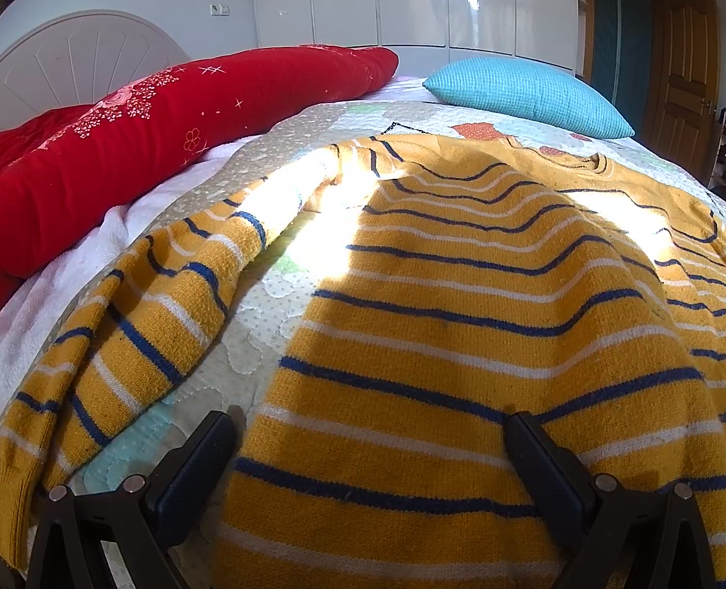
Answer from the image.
Point to a yellow knit sweater. Format: JSON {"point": [467, 346]}
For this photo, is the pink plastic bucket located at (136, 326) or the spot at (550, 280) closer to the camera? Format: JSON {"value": null}
Let me know the depth of the spot at (194, 340). Measure in cm. Format: JSON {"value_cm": 11.8}
which one closer to camera, the spot at (460, 157) or the spot at (526, 239)? Format: JSON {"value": "spot at (526, 239)"}
